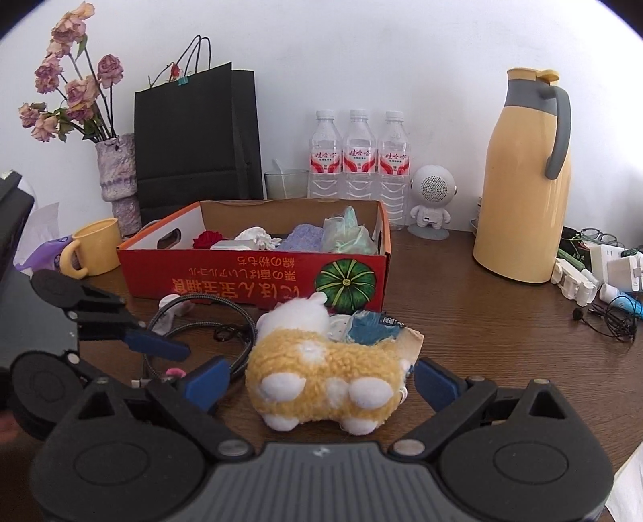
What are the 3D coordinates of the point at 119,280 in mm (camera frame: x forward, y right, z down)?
(389, -315, -15)

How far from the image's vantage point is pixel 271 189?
54.0cm

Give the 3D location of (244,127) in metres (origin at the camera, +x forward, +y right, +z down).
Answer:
(0.477, -0.143, -0.295)

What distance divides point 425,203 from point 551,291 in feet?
0.879

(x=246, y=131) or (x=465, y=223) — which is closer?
(x=246, y=131)

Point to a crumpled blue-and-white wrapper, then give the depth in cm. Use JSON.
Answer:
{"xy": [372, 327], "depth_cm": 24.5}

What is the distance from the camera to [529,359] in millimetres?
233

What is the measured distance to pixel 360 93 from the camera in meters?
0.472

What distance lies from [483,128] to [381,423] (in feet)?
1.834

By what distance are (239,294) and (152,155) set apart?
1.346 ft

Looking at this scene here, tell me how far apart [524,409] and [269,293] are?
0.266 metres

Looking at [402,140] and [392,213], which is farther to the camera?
[392,213]

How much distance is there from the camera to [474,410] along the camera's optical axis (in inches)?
2.70

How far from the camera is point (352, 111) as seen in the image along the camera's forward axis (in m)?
0.467

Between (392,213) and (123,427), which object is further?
(392,213)

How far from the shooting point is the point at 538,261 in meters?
0.340

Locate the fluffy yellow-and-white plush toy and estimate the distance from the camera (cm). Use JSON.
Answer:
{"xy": [321, 366], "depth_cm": 17.2}

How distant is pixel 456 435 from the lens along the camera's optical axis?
62 mm

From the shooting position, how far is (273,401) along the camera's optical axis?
0.166 metres
